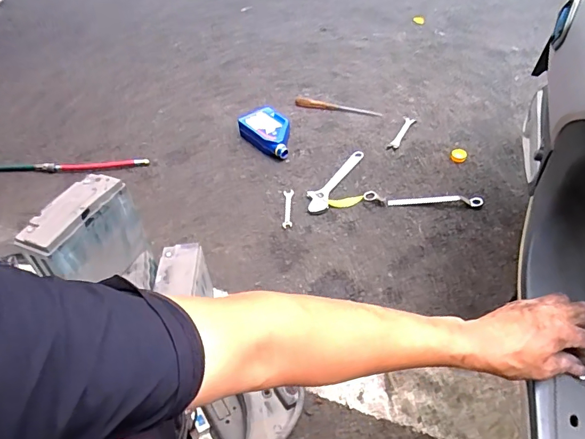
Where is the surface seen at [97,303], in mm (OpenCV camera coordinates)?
(-114, 49, 251)

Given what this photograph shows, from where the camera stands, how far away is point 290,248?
1.054 metres

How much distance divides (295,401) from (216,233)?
0.539m

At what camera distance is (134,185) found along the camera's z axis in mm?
1229

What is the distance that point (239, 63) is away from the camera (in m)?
1.778

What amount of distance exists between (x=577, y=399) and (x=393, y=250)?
587 millimetres

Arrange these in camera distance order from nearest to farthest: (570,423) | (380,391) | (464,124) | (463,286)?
(570,423)
(380,391)
(463,286)
(464,124)

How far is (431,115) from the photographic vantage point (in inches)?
55.75

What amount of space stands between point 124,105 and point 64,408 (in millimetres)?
1492

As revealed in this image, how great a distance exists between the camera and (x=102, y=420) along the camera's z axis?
235mm

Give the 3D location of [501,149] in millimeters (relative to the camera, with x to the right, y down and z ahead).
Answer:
(616, -208, 1265)

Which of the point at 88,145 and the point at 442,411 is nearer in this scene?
the point at 442,411

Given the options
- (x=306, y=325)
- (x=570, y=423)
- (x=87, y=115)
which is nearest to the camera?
(x=306, y=325)

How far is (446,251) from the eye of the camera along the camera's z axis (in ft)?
3.347

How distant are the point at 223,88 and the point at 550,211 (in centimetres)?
130.4

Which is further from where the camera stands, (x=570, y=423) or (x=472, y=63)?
(x=472, y=63)

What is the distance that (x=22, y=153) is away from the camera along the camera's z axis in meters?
1.388

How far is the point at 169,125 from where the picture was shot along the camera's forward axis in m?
1.452

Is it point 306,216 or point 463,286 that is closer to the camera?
point 463,286

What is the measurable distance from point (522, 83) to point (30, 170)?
166.4 centimetres

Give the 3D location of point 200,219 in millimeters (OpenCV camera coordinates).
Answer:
(-244, -2, 1123)

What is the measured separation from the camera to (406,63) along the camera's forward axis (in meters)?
1.710

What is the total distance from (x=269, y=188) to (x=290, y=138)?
226 millimetres
